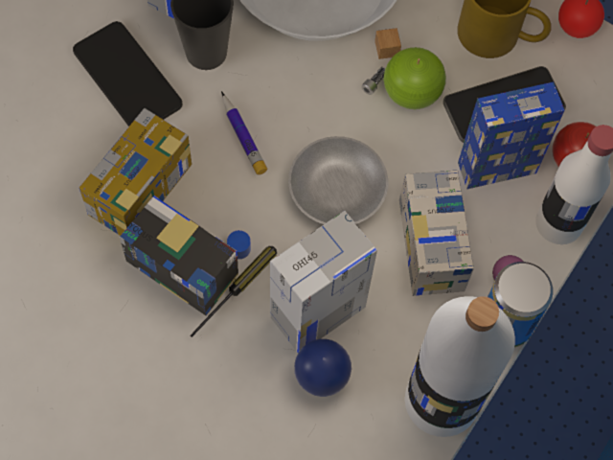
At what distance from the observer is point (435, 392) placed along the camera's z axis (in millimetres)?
1319

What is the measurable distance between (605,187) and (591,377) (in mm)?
1112

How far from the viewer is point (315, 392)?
143.2 cm

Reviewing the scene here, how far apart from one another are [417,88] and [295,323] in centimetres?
35.6

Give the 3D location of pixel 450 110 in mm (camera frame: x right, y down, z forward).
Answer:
(186, -154, 1617)

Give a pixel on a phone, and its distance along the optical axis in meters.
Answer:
(126, 74), 1.626 meters

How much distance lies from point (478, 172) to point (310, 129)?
8.84 inches

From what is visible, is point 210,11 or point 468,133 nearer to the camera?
point 468,133

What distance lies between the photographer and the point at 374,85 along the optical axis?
5.314ft

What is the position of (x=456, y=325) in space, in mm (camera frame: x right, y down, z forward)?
(146, 93, 1219)

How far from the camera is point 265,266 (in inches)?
60.09

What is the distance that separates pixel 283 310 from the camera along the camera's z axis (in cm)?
142.8

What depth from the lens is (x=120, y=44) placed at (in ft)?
5.390

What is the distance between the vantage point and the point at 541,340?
2.493 meters

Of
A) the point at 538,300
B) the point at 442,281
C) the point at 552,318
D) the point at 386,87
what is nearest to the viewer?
the point at 538,300

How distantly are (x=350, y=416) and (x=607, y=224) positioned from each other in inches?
50.83

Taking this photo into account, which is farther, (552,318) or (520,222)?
(552,318)

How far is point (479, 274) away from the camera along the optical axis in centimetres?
153.7

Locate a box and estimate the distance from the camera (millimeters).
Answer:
(510,134), 1462 millimeters
